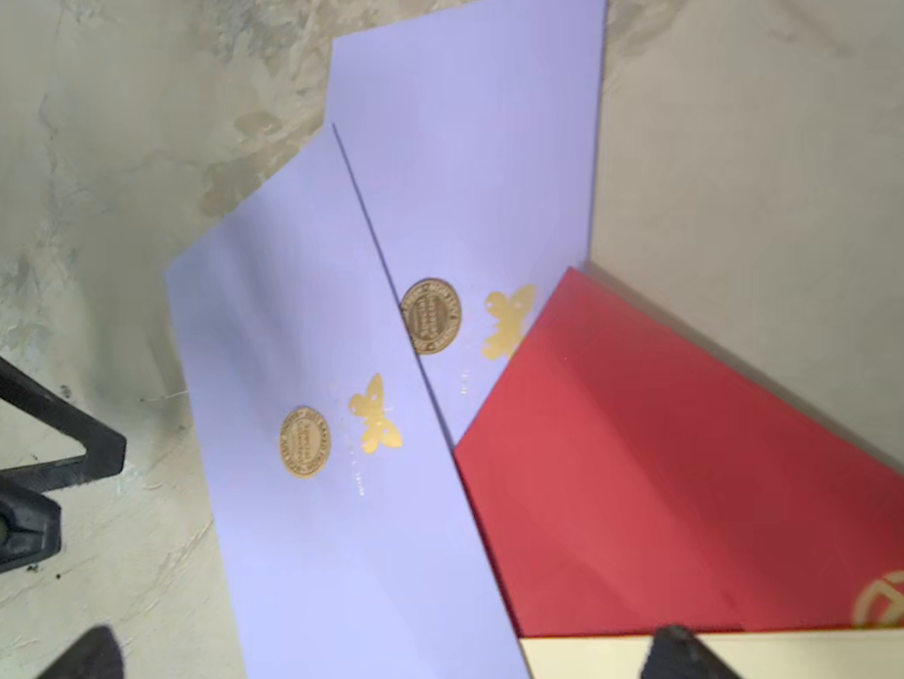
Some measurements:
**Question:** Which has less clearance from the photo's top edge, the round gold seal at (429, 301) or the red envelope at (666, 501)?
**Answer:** the round gold seal

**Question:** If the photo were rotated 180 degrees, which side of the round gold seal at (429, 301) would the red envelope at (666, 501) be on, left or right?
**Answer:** left

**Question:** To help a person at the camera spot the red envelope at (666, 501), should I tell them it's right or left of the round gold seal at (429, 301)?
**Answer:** right

